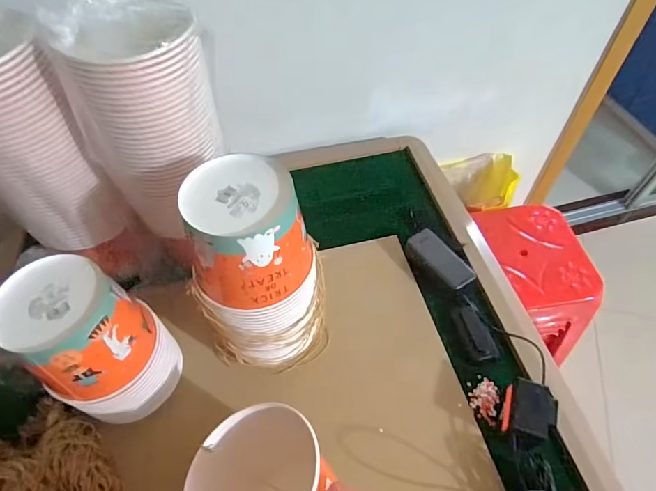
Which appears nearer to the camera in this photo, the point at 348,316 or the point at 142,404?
the point at 142,404

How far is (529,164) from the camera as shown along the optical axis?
133.7 cm

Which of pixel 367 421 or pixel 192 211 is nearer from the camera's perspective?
pixel 192 211

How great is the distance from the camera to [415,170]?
0.954 meters

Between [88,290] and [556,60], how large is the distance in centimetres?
119.4

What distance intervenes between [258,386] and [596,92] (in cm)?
118.3

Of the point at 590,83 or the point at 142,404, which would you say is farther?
the point at 590,83

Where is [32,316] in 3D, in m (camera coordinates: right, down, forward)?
(-0.345, 0.083, 0.483)

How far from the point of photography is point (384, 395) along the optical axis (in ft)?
2.138

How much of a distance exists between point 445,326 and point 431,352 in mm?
75

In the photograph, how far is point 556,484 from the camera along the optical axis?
1.717 feet

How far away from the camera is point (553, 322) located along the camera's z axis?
3.473 feet

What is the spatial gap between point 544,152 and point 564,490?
3.445 feet

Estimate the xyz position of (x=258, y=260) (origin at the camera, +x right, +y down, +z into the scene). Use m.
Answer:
(-0.079, 0.017, 0.472)

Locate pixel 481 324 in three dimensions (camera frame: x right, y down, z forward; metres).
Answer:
(0.255, 0.133, 0.703)

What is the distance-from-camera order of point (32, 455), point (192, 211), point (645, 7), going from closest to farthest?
point (192, 211) → point (32, 455) → point (645, 7)

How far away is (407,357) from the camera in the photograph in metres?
0.678

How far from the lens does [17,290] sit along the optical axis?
19.32 inches

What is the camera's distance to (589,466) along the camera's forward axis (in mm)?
575

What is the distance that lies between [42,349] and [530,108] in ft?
4.127

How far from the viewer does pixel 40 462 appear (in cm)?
55.7

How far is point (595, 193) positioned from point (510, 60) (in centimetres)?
157.7

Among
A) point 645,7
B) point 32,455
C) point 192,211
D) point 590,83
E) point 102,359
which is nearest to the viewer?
point 192,211
